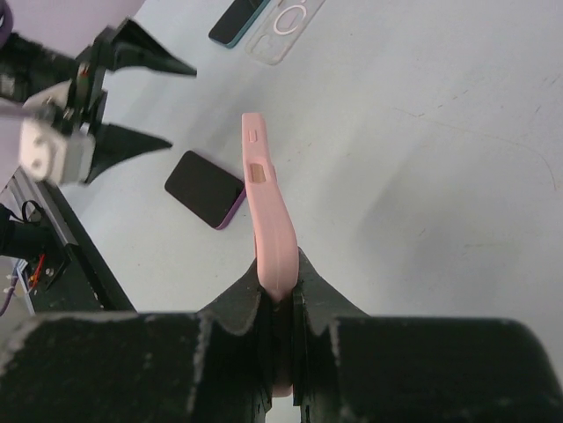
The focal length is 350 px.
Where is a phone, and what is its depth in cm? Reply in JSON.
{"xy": [204, 187], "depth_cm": 47.5}
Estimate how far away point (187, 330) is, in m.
0.034
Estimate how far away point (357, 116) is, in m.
0.396
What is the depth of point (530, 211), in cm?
28.2
